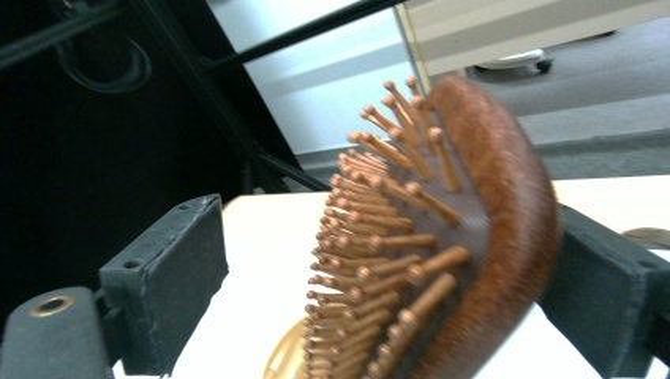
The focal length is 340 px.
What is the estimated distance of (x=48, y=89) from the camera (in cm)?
107.6

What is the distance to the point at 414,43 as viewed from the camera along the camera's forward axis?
1.238 meters

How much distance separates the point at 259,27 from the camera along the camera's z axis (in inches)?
54.89

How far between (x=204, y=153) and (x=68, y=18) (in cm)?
62.9

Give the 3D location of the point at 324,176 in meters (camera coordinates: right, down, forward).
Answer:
(-0.042, -0.071, 1.694)

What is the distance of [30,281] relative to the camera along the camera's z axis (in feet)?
3.393

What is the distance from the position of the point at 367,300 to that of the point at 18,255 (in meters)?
1.339

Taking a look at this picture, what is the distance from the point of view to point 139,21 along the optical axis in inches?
48.14

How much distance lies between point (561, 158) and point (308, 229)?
1.087 meters

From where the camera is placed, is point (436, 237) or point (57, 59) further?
point (57, 59)

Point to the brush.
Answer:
[481,229]

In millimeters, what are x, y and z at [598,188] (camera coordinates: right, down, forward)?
(239, -2, 306)

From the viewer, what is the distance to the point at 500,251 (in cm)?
5.3

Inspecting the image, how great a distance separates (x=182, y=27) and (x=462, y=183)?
1.446 m

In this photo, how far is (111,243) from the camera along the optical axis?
1.215 meters

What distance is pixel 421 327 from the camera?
0.205 feet

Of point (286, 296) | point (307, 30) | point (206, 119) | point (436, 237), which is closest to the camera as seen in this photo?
point (436, 237)

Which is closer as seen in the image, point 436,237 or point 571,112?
point 436,237
